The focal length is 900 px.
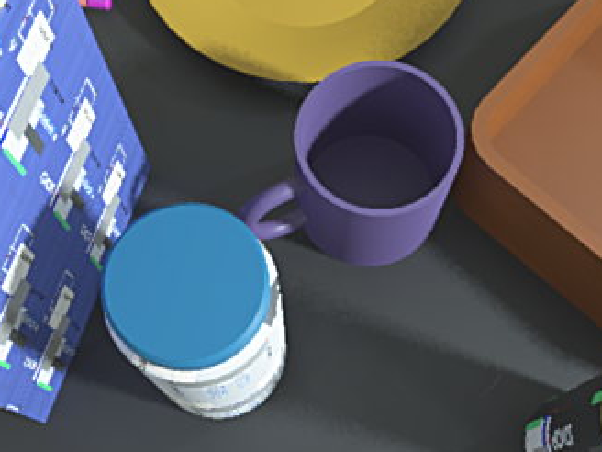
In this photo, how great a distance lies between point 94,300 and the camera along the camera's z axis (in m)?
0.49

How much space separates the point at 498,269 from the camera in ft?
1.63

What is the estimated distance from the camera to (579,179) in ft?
1.67

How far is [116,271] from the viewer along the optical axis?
34.1 cm

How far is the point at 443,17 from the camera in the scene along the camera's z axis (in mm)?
522

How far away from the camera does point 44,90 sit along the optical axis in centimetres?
34.8

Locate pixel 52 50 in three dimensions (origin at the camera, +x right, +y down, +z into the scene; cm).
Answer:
(-9.4, -6.6, 34.4)

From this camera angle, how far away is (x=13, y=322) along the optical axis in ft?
1.27

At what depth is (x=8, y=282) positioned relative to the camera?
1.207 ft

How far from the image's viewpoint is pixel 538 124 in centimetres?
52.0
